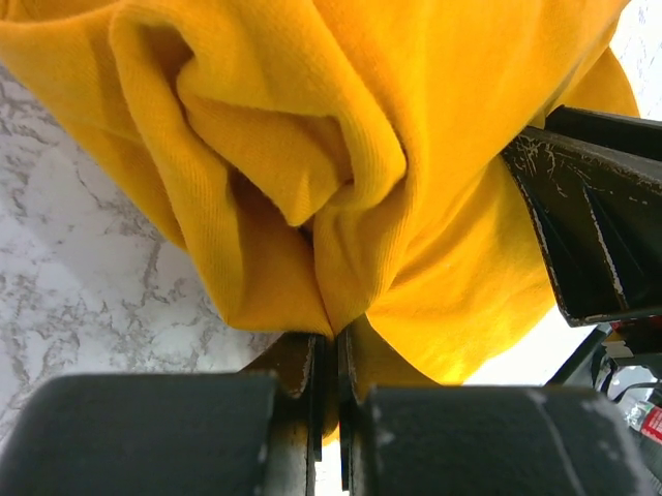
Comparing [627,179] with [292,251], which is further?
[627,179]

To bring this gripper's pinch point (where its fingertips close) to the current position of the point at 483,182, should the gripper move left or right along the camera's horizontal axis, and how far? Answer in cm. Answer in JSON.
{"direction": "right", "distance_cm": 6.1}

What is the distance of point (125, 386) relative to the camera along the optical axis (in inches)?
1.32

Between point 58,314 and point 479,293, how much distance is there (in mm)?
157

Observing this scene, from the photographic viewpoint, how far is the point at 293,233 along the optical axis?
113mm

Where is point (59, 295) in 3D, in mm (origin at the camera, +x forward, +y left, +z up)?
(99, 69, -11)

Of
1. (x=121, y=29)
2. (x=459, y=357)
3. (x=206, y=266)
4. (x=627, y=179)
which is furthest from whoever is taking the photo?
(x=459, y=357)

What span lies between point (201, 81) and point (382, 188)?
0.141 feet

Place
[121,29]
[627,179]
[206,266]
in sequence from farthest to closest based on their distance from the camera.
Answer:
[627,179] > [206,266] > [121,29]

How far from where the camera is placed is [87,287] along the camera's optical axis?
0.336ft

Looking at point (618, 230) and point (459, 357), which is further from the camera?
point (459, 357)

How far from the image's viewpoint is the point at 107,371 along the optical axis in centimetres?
11.4

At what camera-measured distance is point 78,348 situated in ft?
0.350

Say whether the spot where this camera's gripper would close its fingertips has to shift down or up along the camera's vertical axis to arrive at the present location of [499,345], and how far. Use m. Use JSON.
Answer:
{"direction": "down", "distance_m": 0.029}

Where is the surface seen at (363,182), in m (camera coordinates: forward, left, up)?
(0.089, -0.006, 0.015)

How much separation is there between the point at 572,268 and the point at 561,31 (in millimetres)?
84

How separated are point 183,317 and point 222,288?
0.027 m

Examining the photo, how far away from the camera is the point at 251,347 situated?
14.4cm

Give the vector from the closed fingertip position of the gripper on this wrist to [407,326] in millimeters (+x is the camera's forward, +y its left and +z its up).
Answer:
(17, -30, -13)

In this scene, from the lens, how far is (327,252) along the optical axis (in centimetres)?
10.8

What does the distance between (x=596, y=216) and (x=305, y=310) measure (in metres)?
0.111

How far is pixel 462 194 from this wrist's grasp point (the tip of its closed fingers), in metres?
0.065

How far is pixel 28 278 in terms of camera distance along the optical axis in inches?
3.70

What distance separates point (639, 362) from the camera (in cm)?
14.0

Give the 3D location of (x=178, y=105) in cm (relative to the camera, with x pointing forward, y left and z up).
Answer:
(8.2, 3.2, 2.9)

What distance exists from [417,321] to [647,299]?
0.261ft

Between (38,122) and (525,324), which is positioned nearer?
(38,122)
